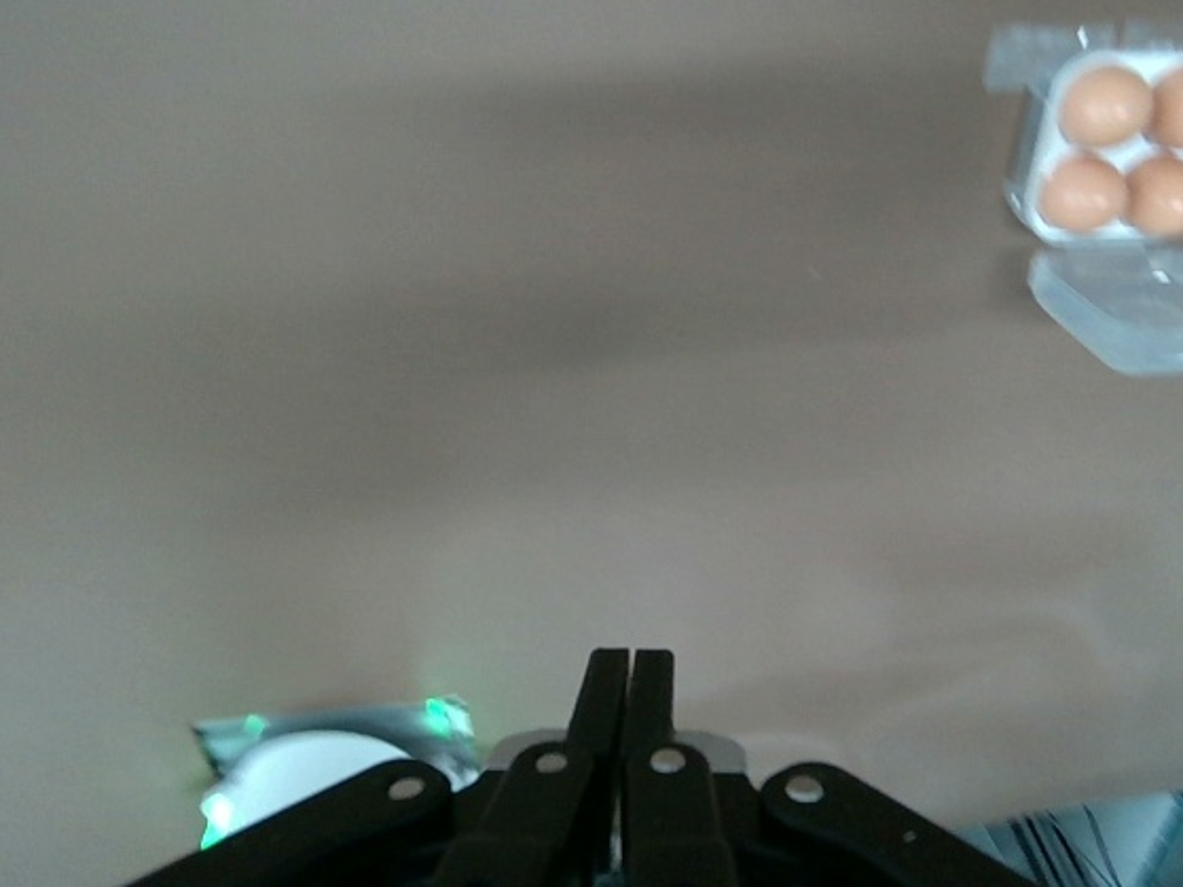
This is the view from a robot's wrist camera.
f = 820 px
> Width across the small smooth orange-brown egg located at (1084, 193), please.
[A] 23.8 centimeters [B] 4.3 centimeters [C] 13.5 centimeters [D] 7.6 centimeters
[B] 4.3 centimeters
